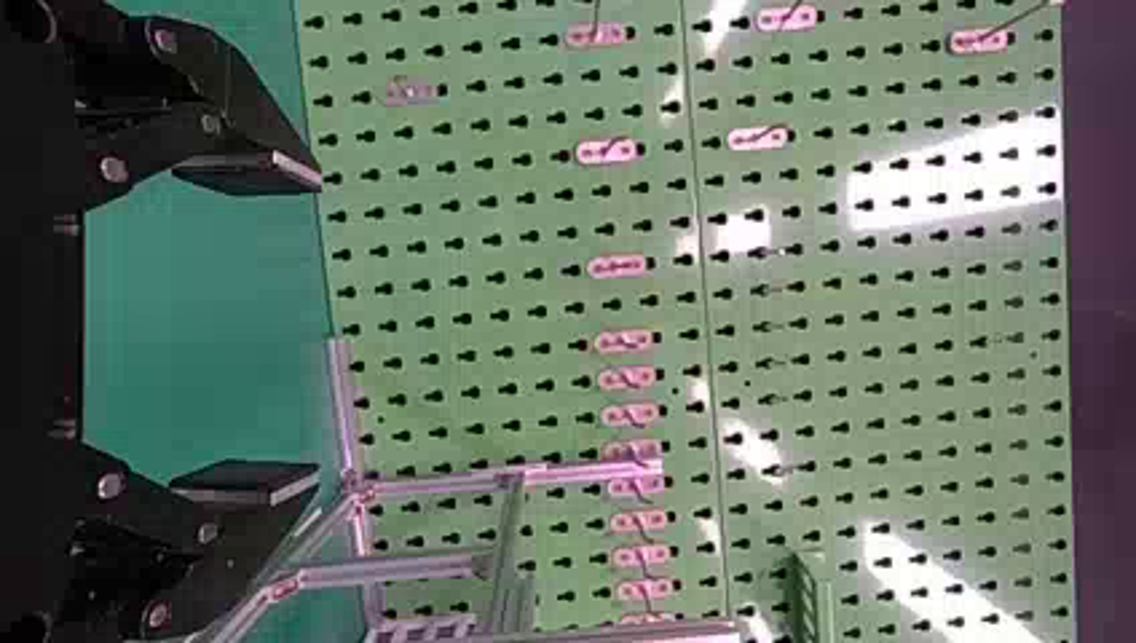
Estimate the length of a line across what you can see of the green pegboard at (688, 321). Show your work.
Actual size ≈ 98.8 cm
Edges: (338, 321), (1065, 321)
Apparent size = 1065 − 338 = 727 px
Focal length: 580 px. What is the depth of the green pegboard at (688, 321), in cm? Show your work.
Distance from the camera = focal length × actual size ÷ apparent size = 580 × 98.8 ÷ 727 = 78.8 cm
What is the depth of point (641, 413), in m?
0.785
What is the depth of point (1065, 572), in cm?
81.3
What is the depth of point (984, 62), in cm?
75.4
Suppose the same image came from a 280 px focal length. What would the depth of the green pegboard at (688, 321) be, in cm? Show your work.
Distance from the camera = focal length × actual size ÷ apparent size = 280 × 98.8 ÷ 727 = 38.1 cm
